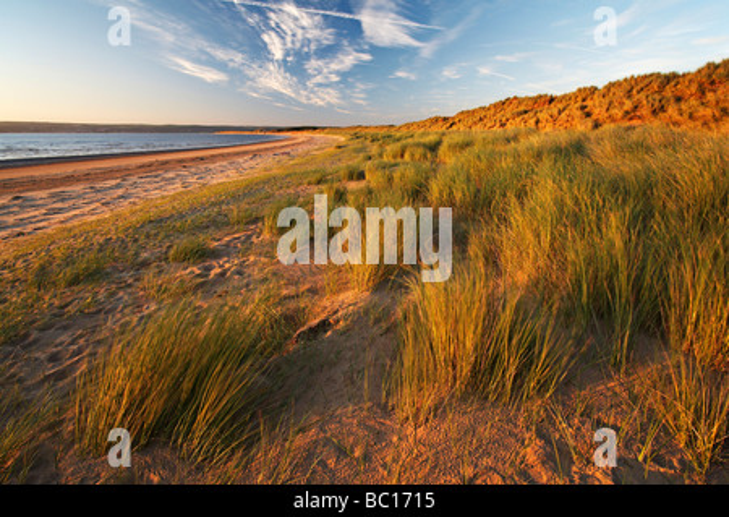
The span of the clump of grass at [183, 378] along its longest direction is 3.0ft.
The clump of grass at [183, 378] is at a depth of 4.6ft.
